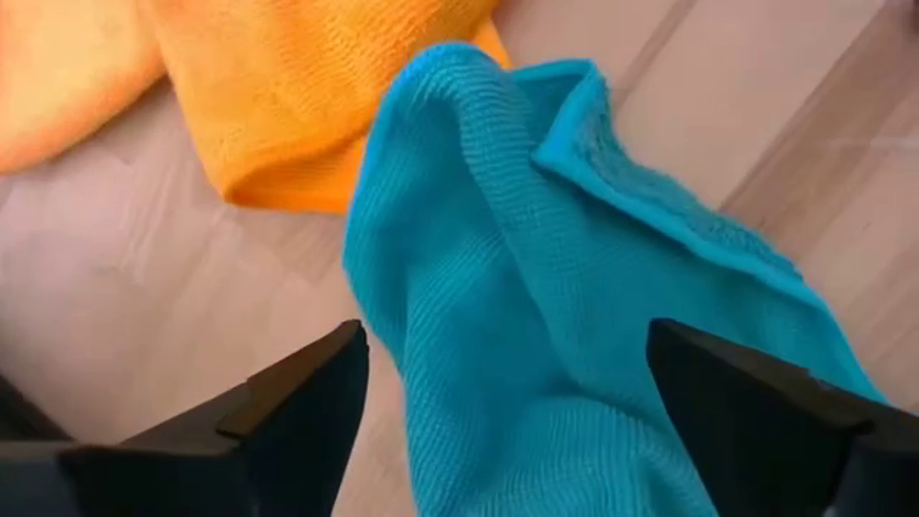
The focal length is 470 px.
[request] What is the full left/right, up/down, forward/back move of the jaws toward the yellow-orange towel at pixel x=285, y=65?
A. 68 mm right, 64 mm down and 65 mm forward
B. 68 mm left, 64 mm up and 65 mm forward
C. 68 mm right, 64 mm up and 65 mm forward
D. 68 mm left, 64 mm down and 65 mm forward
[reply] B.
